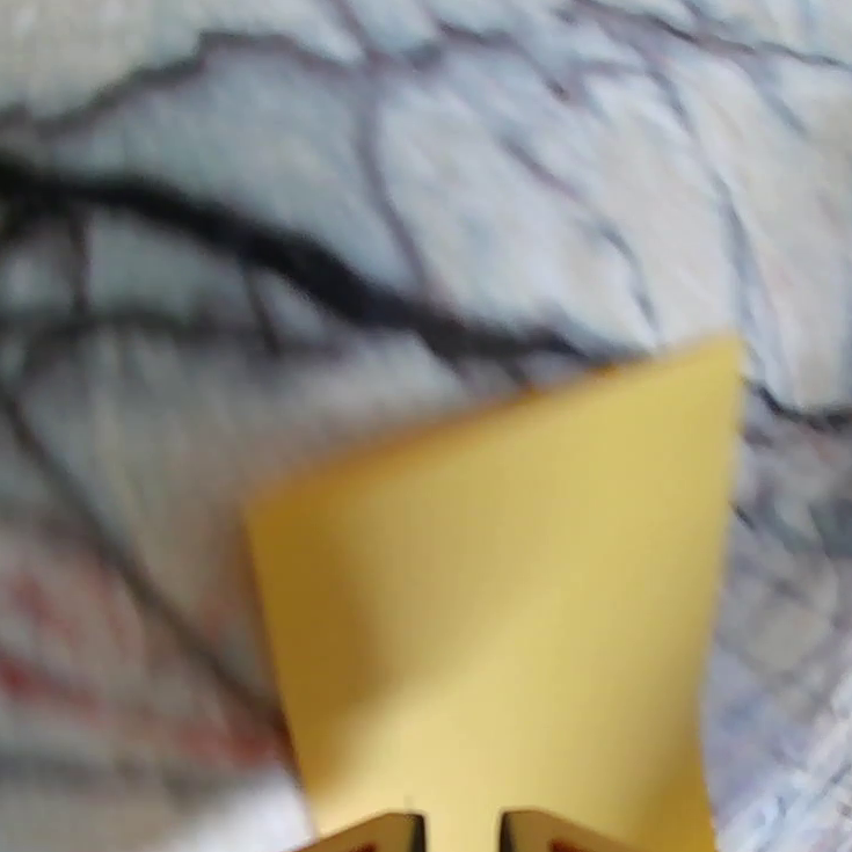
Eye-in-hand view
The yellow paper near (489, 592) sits three centimetres from the gripper's fingertips.
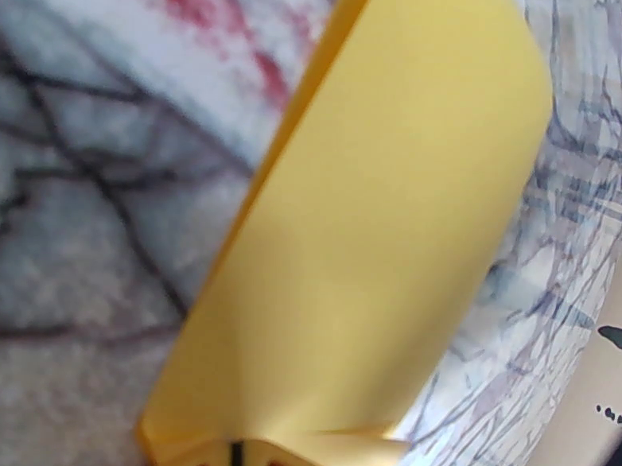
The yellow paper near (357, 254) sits five centimetres from the gripper's fingertips.
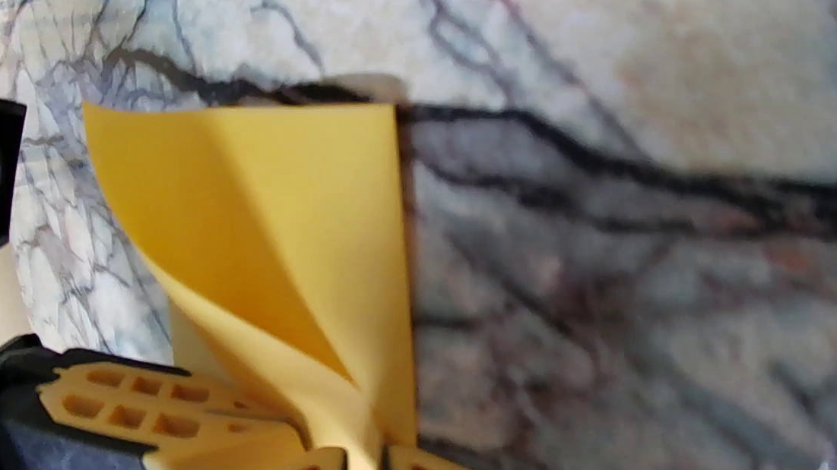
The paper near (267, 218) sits five centimetres from the gripper's fingertips.
